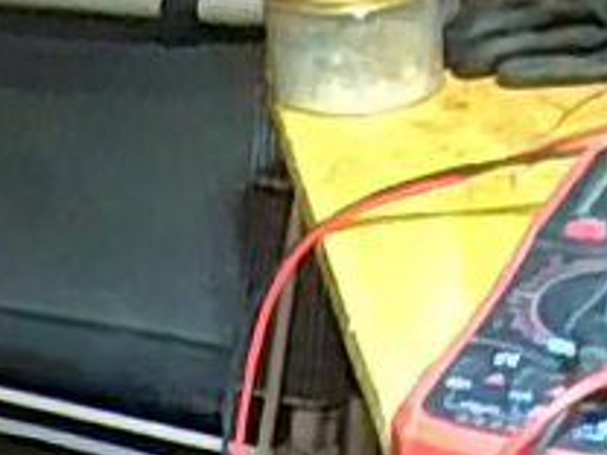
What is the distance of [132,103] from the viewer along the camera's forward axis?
113.5 cm

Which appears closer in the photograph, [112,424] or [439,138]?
[439,138]

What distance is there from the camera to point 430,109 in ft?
2.595

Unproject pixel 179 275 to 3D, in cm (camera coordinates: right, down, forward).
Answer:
(-8.3, 3.2, 113.9)

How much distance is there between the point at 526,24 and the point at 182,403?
16.75 inches

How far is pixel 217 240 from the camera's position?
1119 mm

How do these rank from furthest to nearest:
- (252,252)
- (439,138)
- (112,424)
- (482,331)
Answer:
(112,424)
(252,252)
(439,138)
(482,331)

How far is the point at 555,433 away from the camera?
464 millimetres

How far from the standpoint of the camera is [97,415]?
1200mm

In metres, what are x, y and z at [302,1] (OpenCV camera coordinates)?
(-0.001, -0.104, 0.788)

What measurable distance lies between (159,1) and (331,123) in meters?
0.331

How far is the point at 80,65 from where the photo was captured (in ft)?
3.744

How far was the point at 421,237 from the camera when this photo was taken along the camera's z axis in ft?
2.318

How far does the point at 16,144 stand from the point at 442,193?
0.576 meters

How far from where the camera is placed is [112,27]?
1117mm

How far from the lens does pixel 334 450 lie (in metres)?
1.114

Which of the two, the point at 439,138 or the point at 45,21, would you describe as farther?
the point at 45,21

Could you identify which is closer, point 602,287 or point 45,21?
point 602,287

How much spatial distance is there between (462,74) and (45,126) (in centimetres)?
43.1

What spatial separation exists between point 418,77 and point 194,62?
1.066 ft

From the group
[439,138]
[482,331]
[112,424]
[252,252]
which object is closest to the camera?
[482,331]

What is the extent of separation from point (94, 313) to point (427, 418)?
2.367ft

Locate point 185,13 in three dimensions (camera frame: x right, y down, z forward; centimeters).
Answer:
(-7.6, -13.7, 108.9)
